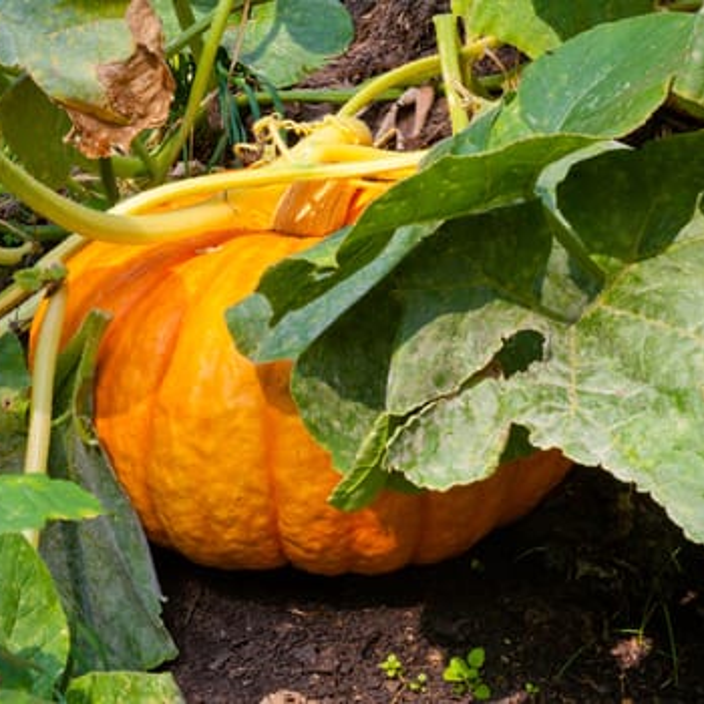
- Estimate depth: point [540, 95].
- 1.39 meters.
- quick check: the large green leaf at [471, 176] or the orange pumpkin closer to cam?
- The large green leaf.
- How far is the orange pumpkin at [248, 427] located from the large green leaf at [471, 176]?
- 0.30 meters.
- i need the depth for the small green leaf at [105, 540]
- 1.53 meters.
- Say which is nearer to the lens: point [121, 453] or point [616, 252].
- Point [616, 252].
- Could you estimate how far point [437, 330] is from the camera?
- 1.39 meters.
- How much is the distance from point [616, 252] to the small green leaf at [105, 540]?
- 0.41 meters.
